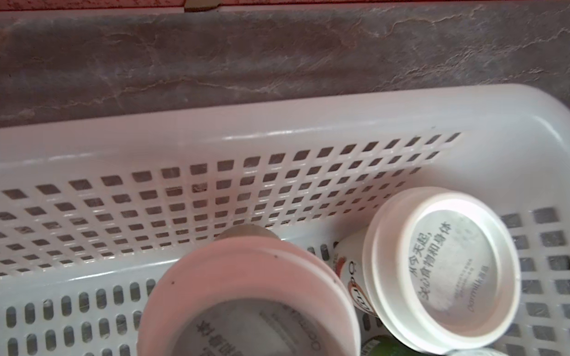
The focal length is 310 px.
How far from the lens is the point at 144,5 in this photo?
246mm

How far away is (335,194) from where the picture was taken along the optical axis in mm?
177

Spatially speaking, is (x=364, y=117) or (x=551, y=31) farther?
(x=551, y=31)

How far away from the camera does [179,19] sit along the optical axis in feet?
0.757

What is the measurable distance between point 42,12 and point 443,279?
0.291 m

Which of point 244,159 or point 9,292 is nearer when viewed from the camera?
point 244,159

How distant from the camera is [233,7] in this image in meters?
0.263

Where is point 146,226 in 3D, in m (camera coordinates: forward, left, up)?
(0.143, 0.068, -0.022)

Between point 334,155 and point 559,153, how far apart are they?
3.91 inches

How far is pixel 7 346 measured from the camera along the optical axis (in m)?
0.144

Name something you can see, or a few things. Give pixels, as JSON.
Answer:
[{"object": "small round white-lidded yogurt cup", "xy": [247, 345]}]

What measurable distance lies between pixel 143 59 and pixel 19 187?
14.6 cm

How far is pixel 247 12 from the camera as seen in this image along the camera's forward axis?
0.250 meters

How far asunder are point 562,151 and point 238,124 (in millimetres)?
143

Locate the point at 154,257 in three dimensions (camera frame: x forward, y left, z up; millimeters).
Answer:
(174, 79, -45)

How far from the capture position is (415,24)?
29.3 cm

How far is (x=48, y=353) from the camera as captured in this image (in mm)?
148

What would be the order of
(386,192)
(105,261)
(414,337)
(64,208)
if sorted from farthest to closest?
(386,192), (105,261), (414,337), (64,208)
